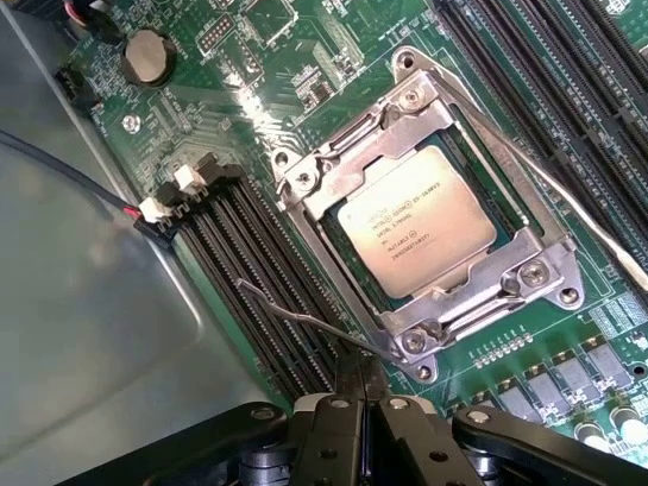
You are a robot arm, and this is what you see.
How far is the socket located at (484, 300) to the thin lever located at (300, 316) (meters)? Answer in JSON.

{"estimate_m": 0.069}

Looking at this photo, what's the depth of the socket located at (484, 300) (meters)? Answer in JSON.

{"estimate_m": 0.155}

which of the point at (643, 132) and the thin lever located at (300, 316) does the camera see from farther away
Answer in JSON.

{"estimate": "thin lever located at (300, 316)"}

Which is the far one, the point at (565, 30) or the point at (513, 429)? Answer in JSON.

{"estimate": "point at (565, 30)"}

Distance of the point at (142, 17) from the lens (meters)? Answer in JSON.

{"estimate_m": 0.187}

